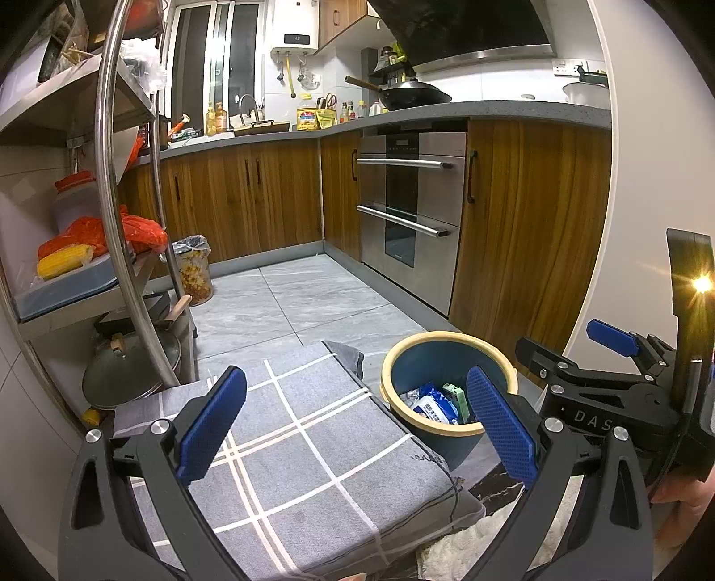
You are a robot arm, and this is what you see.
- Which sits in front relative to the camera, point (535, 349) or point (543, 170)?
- point (535, 349)
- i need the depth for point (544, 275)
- 53.8 centimetres
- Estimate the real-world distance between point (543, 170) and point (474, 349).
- 43.8 centimetres
